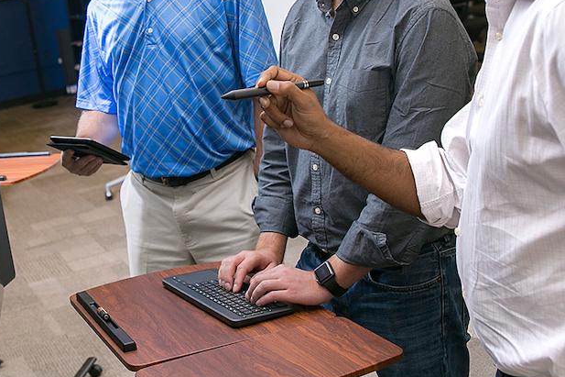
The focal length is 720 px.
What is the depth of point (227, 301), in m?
1.315
